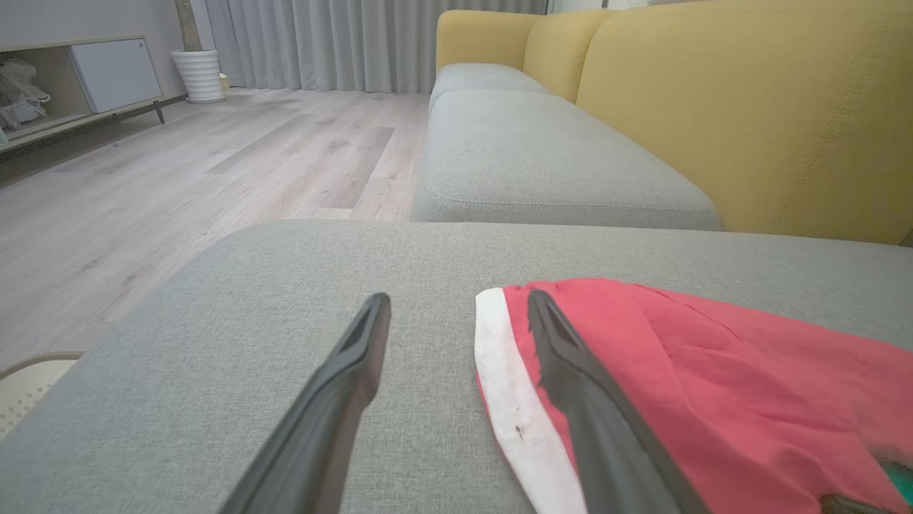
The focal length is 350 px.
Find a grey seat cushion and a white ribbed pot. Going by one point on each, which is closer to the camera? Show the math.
Grey seat cushion: at (138, 441), depth: about 19.6 cm
White ribbed pot: at (197, 63), depth: about 257.0 cm
Depths: 19.6 < 257.0
Closer to the camera: grey seat cushion
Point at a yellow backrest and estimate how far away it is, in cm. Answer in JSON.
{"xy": [756, 88], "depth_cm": 59.4}
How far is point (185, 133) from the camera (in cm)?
199.7
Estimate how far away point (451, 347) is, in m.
0.254
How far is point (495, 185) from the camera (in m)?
0.605
